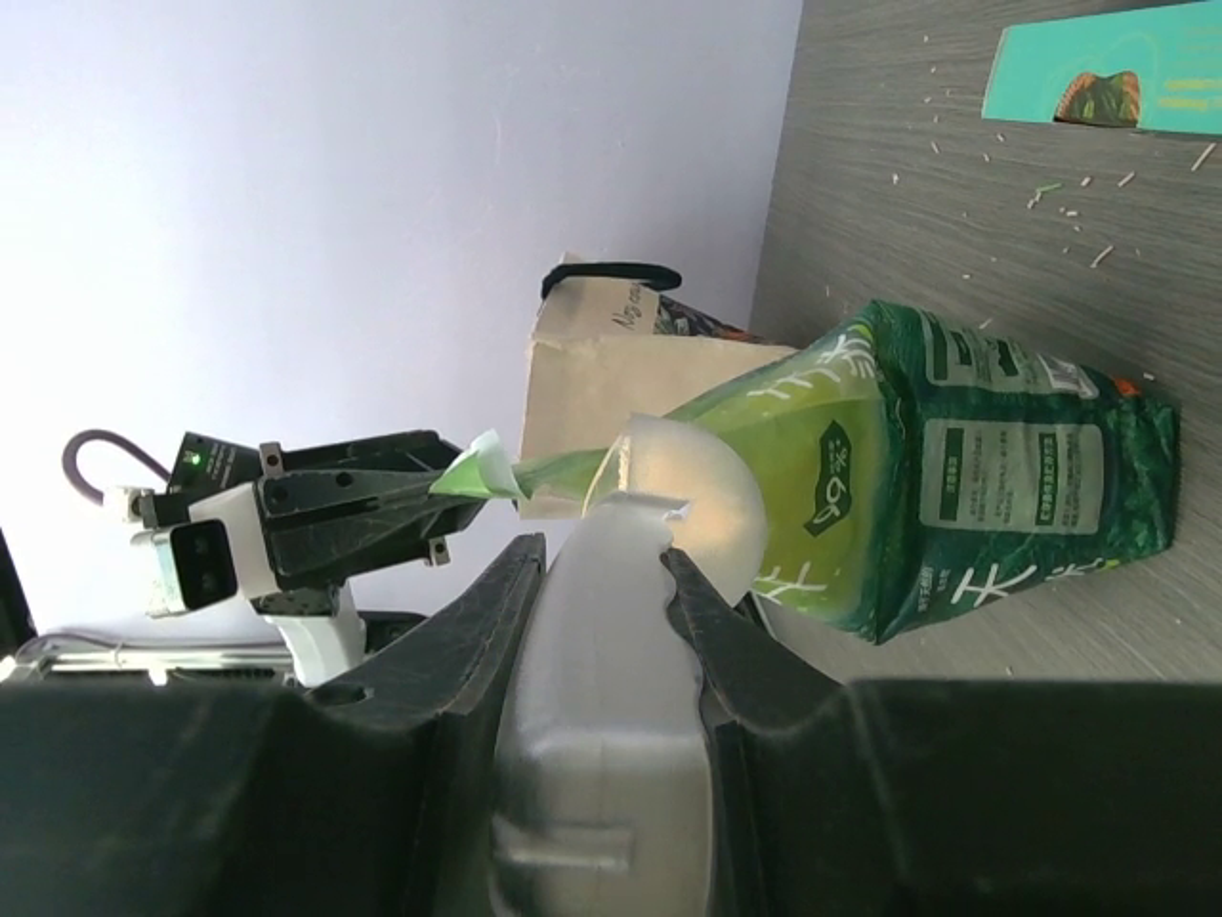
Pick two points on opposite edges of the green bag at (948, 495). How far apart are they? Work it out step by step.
True size ≈ 14.1 cm
Opposite edges: (886, 304), (984, 604)
Size in the image = √((984 − 886)² + (604 − 304)²) = 316 px
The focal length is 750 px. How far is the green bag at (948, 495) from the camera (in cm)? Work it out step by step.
Depth = focal length × true size / size in the image = 750 × 14.1 / 316 = 33.5 cm
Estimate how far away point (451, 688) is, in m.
0.073
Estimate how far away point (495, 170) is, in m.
0.831
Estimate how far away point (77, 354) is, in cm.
86.6
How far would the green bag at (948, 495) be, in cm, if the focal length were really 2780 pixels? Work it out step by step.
Depth = focal length × true size / size in the image = 2780 × 14.1 / 316 = 124.0 cm
